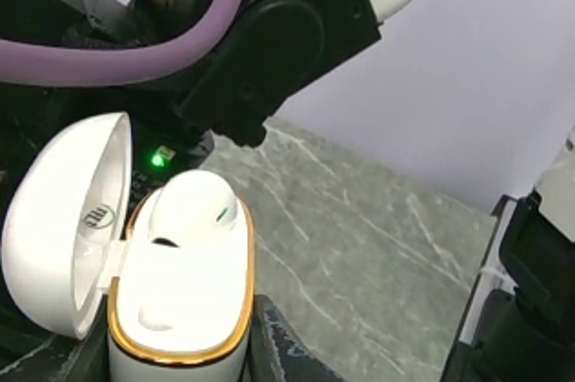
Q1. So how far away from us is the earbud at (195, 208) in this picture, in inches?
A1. 5.0 inches

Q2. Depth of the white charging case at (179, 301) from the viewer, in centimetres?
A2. 11.2 centimetres

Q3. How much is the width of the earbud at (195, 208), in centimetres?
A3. 1.5 centimetres

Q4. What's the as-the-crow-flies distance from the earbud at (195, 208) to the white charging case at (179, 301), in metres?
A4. 0.021 metres

